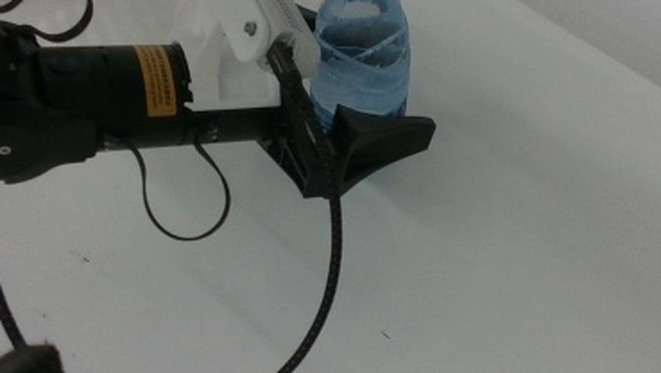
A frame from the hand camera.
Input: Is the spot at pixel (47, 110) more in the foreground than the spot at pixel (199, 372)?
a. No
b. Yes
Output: b.
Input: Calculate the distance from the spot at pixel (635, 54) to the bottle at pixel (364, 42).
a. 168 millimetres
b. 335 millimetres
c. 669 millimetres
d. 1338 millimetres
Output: b.
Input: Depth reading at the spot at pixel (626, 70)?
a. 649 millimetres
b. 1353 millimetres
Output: a.
